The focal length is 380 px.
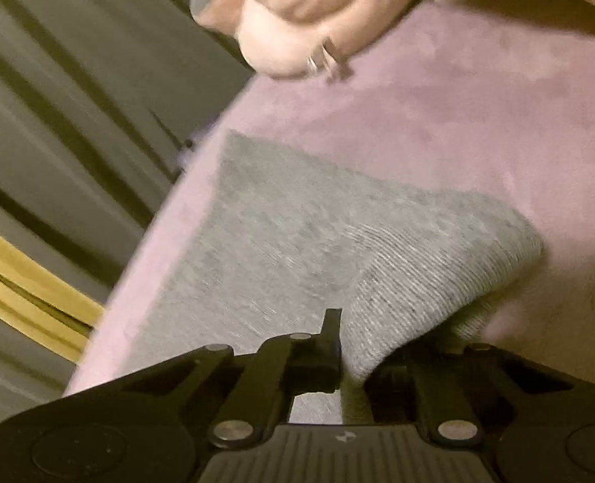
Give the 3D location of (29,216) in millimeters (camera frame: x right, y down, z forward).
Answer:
(-776, -63, 884)

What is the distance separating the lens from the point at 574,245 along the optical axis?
121 mm

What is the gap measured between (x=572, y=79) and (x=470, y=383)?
0.180 m

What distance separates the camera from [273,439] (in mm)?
56

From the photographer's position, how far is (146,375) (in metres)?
0.076

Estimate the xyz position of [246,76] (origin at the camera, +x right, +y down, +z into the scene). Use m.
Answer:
(-0.171, -0.513, 1.108)

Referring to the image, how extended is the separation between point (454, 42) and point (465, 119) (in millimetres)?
91

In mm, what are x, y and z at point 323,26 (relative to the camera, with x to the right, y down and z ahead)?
(18, -194, 303)

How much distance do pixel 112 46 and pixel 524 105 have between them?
1.129m

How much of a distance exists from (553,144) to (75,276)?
1.147 meters

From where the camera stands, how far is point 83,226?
0.969 meters

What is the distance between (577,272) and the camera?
4.56 inches

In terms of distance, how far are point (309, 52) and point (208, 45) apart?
0.887 metres

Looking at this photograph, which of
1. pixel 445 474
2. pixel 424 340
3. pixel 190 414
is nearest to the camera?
pixel 445 474

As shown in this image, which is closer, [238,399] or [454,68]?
[238,399]

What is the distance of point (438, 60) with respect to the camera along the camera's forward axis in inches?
9.46

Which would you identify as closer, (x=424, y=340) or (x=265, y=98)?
(x=424, y=340)

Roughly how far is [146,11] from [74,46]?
24.2cm

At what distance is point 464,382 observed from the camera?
0.072 metres

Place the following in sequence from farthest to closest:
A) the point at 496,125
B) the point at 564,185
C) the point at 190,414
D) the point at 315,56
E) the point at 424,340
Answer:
the point at 315,56 > the point at 496,125 > the point at 564,185 > the point at 424,340 > the point at 190,414

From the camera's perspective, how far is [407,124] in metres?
0.228

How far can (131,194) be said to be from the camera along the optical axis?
102.6 centimetres
